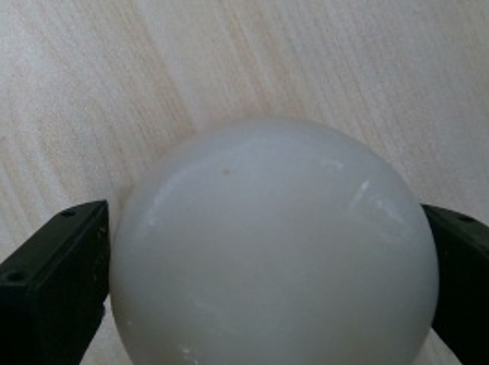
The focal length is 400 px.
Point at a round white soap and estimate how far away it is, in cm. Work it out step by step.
Location: (275, 262)
Endpoints: (113, 266), (436, 266)
Size in pixels = 436 - 113 = 323 px
Actual size ~ 5.7 cm
Distance from the camera = focal length * actual size / size in pixels = 400 * 5.7 / 323 = 7.1 cm
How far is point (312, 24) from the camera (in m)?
0.10
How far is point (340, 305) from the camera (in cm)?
6.6
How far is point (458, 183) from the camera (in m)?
0.11
